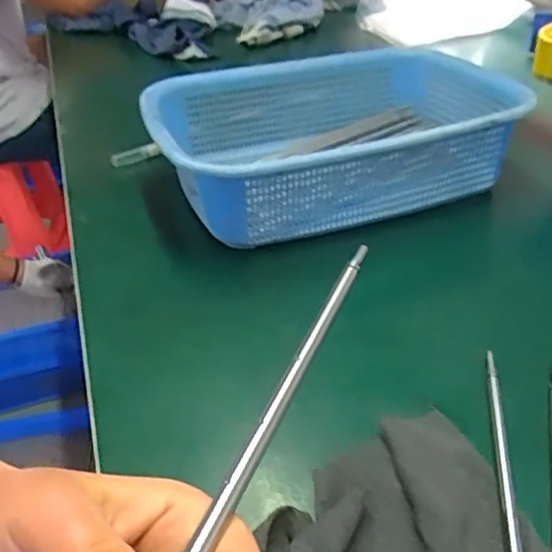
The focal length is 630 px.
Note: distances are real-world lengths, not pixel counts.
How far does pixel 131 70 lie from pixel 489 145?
62.1cm

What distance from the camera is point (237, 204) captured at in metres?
0.504

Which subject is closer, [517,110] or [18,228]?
[517,110]

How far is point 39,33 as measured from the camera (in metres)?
1.243

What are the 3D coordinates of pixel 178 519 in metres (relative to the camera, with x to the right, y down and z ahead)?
(-0.031, 0.078, 0.199)

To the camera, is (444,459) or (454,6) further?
(454,6)

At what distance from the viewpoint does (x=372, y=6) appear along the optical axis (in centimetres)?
105.9

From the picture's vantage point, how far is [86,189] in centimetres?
65.1

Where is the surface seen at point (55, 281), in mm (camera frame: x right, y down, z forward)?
(-462, 15, 1346)

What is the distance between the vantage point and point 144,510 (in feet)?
0.659

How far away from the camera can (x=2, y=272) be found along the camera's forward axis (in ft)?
4.294

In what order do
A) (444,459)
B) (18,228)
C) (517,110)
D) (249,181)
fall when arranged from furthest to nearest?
(18,228)
(517,110)
(249,181)
(444,459)

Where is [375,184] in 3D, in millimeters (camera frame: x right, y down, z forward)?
(86, -77, 536)

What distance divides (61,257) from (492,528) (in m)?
1.258

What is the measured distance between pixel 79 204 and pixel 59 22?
0.584 m

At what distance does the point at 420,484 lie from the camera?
0.324m

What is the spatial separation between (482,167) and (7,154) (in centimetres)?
105.7

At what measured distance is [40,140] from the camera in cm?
130.3

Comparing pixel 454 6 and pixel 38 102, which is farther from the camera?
pixel 38 102

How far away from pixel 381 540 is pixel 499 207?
437 mm

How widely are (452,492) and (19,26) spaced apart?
1205mm

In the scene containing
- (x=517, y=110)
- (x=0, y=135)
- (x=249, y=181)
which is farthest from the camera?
(x=0, y=135)

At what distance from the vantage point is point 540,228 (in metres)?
0.617
